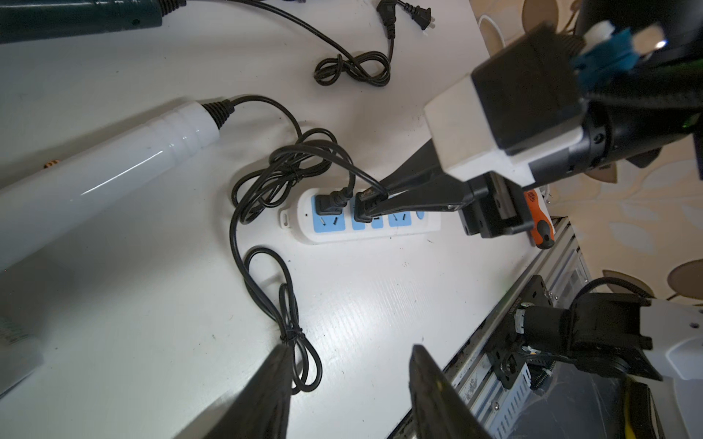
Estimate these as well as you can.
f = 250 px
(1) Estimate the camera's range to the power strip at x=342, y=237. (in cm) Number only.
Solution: 24.2
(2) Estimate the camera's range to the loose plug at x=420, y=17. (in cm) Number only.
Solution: 39.2
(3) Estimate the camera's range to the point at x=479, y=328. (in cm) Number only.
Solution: 37.1
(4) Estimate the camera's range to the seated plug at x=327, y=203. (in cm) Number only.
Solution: 22.9
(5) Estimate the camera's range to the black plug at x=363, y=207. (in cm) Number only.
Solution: 22.4
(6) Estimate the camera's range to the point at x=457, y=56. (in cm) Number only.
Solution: 44.7
